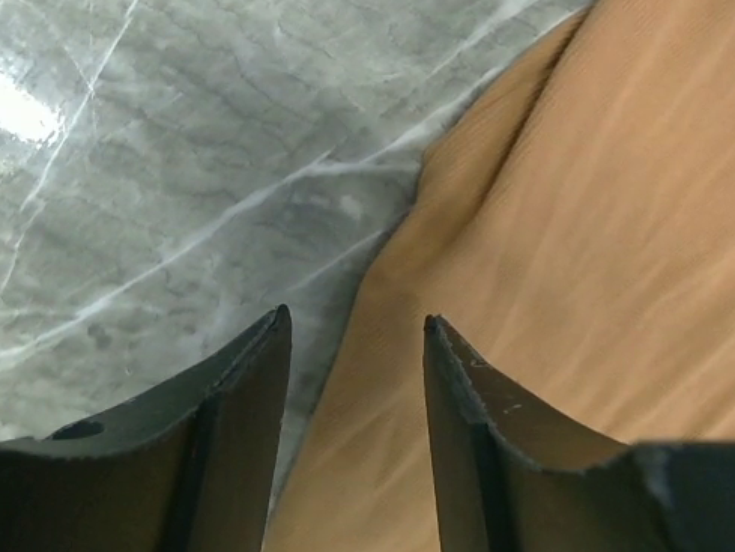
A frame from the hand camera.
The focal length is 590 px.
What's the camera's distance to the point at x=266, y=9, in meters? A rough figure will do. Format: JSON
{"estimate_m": 0.14}
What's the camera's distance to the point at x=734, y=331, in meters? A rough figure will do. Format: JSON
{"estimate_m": 0.25}
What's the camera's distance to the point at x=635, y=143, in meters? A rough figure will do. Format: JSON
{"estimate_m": 0.19}
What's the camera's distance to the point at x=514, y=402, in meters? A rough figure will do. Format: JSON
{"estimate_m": 0.09}
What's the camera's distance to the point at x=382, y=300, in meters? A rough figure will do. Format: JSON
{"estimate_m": 0.19}
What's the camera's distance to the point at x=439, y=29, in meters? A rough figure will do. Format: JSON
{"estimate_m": 0.16}
